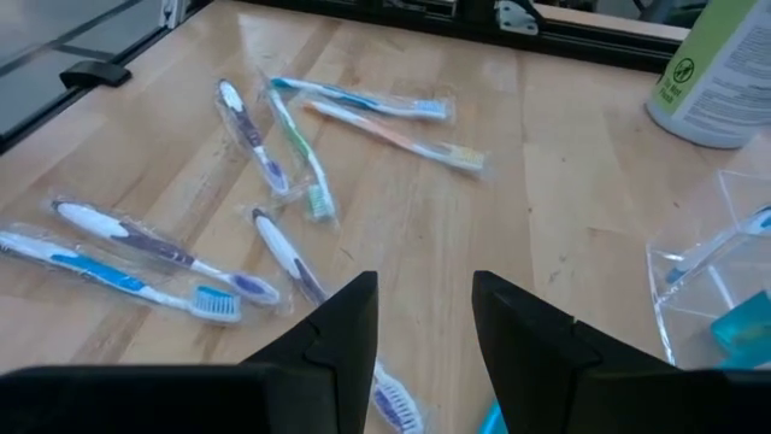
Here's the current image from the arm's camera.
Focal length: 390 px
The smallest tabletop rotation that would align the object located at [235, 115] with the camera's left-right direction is 60 deg.
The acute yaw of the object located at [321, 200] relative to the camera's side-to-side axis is 68 deg.
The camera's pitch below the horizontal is 48 deg.
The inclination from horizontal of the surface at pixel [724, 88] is 89 deg.
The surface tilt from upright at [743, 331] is 2 deg.
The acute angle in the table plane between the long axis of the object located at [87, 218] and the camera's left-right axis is 22 deg.
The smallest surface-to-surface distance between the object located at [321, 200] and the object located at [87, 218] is 68 mm.
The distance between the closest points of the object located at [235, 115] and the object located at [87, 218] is 78 mm.
